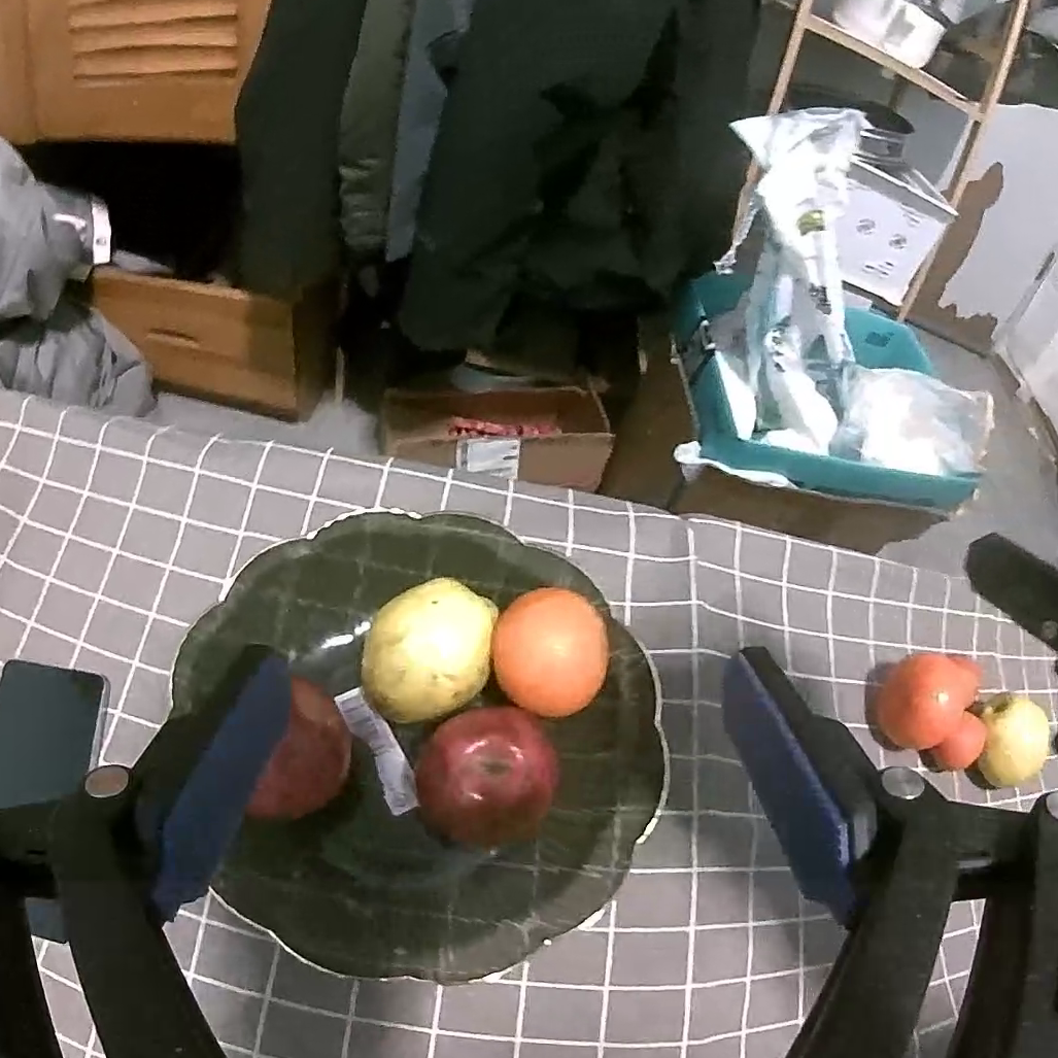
Prompt: Find the depth of the wooden shelf rack. In cm, please.
Response: 53.3 centimeters, roughly.

Prompt: To pick up the yellow pear, how wide is it across (cm)?
Response: The yellow pear: about 6.2 centimeters.

Prompt: how far away is the yellow pear located at (x=428, y=648) from the dark phone located at (x=39, y=734)
In cm, please.
Response: About 23.2 centimeters apart.

Prompt: Give the depth of the dark phone relative to the camera. In cm, please.
Response: I'd say 26.1 centimeters.

Prompt: Compute the depth of the yellow pear in camera coordinates. In cm, please.
Response: I'd say 29.0 centimeters.

